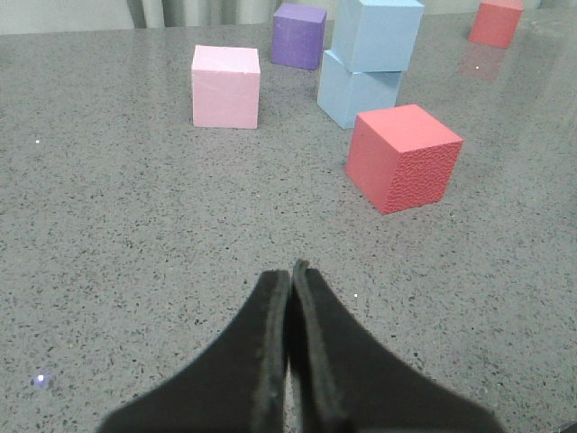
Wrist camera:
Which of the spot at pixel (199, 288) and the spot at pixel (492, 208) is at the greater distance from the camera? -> Between the spot at pixel (199, 288) and the spot at pixel (492, 208), the one lying at greater depth is the spot at pixel (492, 208).
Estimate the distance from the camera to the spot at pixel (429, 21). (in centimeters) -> The image puts the spot at pixel (429, 21) at a depth of 78.3 cm.
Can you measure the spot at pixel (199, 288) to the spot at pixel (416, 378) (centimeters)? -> Measured point to point, the spot at pixel (199, 288) and the spot at pixel (416, 378) are 22.9 cm apart.
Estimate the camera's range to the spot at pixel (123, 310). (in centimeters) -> In camera coordinates, the spot at pixel (123, 310) has a depth of 26.4 cm.
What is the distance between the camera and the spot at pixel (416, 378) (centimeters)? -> The camera sees the spot at pixel (416, 378) at a depth of 6.9 cm.
